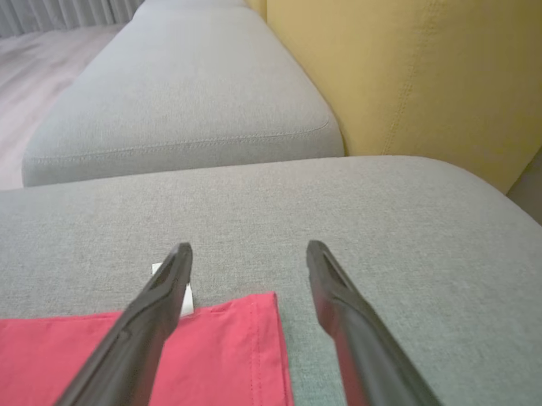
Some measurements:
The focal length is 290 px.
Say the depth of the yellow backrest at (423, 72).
39.0 cm
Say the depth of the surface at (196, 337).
16.1 cm
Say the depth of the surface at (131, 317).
6.8 cm
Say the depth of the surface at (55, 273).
19.3 cm
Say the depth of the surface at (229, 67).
60.4 cm
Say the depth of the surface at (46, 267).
19.7 cm
